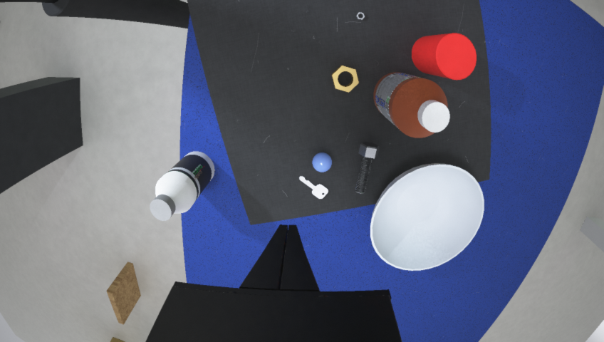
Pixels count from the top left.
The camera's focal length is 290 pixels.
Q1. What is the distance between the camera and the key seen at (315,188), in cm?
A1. The camera sees the key seen at (315,188) at a depth of 44.8 cm.

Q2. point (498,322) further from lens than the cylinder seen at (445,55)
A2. yes

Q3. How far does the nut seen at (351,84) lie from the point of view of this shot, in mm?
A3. The nut seen at (351,84) is at a depth of 373 mm.

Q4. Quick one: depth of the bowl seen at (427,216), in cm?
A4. The distance between the lens and the bowl seen at (427,216) is 46.1 cm.

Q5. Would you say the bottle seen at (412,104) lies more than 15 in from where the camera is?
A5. no

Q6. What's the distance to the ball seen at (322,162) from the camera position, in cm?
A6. Measured from the camera, the ball seen at (322,162) is 40.6 cm away.

